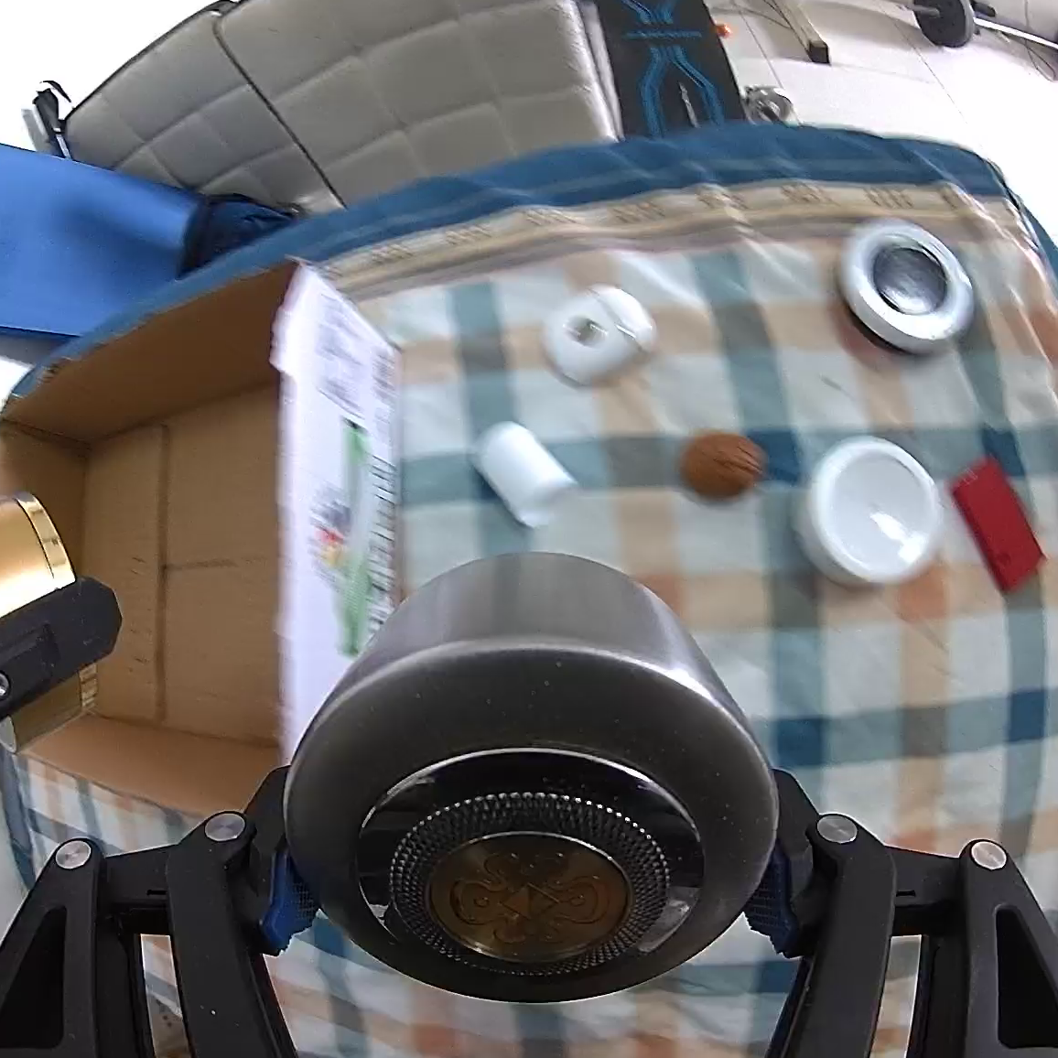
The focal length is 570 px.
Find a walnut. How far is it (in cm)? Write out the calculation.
Location: (722, 465)
Opposite edges: (722, 432), (722, 502)
Apparent size = 502 - 432 = 70 px
Physical size ~ 3.2 cm
Depth = focal length * physical size / apparent size = 570 * 3.2 / 70 = 26.1 cm
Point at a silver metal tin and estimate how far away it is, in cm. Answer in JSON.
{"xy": [530, 770], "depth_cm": 6.7}
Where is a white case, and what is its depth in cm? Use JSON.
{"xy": [599, 335], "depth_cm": 26.4}
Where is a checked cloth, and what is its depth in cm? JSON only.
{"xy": [901, 678], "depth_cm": 23.0}
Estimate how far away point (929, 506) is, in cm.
20.5
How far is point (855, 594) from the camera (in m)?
0.240
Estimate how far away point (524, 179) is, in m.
0.286
